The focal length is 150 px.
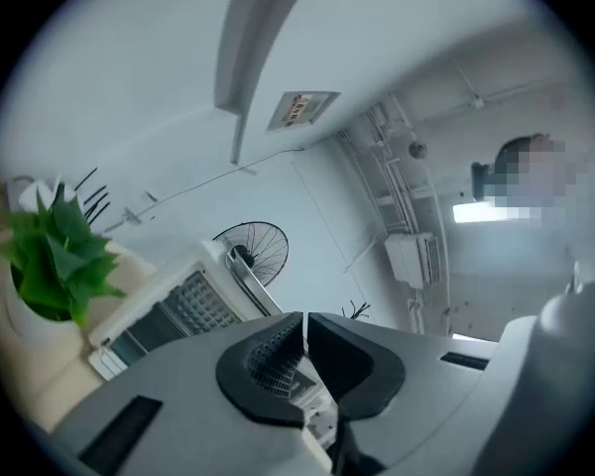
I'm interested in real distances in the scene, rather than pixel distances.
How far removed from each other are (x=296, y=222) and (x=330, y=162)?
1059 millimetres

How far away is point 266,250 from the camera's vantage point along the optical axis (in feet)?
3.968

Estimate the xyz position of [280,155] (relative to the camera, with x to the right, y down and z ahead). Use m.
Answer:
(-0.213, -0.982, 1.633)

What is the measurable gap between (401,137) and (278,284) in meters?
2.309

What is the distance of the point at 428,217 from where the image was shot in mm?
1768

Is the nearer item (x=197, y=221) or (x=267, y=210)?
(x=197, y=221)

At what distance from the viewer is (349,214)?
2.097 metres

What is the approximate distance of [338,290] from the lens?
1.994 metres

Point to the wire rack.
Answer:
(191,302)

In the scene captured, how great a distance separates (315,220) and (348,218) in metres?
0.560

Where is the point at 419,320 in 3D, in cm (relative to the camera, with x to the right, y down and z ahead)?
(240.7, 167.2, 221.3)

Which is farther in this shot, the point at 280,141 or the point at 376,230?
the point at 376,230

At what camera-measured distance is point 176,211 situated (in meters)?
1.174

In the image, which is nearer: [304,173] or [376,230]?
[304,173]

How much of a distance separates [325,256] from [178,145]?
72.26 inches

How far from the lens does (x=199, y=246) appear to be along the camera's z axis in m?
0.167

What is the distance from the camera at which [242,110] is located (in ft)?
2.457

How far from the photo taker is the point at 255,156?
4.563 feet
